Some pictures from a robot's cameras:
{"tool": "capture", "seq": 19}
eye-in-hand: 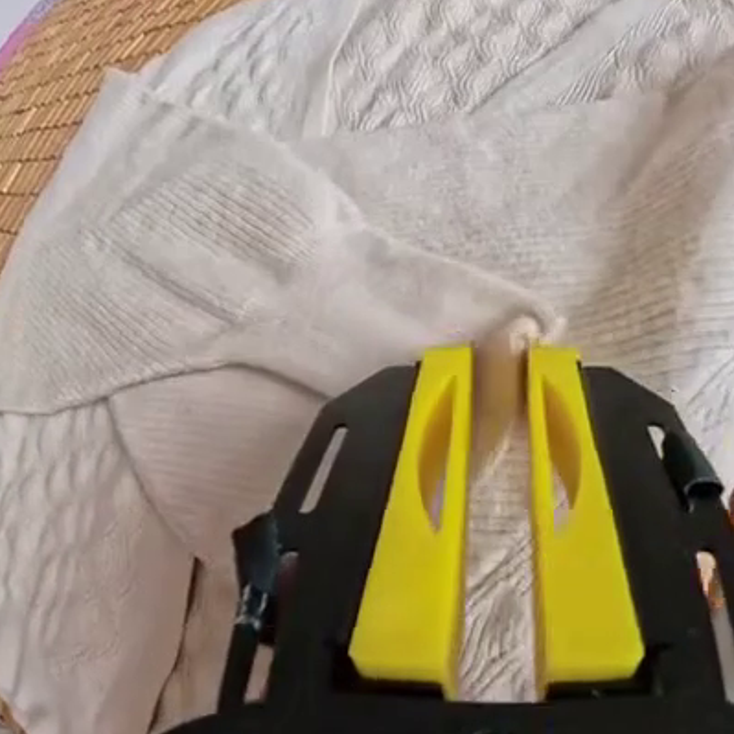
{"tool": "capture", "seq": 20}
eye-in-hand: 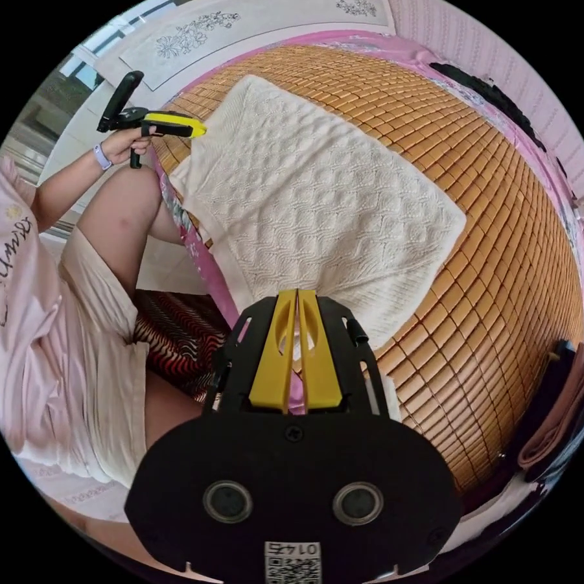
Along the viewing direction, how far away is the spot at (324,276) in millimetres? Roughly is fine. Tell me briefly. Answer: About 236 millimeters.
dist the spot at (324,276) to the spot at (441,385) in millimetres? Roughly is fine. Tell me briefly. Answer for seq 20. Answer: Roughly 247 millimeters in a straight line.
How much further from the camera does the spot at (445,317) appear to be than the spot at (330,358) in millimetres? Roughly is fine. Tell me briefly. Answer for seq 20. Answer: Around 136 millimeters, I think.
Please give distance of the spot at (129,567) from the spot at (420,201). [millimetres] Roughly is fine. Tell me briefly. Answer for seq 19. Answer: Approximately 237 millimeters.
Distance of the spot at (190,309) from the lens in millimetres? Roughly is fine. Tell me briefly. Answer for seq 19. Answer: Somewhere near 286 millimeters.
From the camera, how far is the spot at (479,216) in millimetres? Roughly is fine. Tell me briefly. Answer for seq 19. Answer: 239 millimeters.
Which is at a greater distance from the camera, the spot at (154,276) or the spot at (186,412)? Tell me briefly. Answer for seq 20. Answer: the spot at (154,276)
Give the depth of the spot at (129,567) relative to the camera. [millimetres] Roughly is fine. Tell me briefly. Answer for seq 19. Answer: 245 millimeters or so.
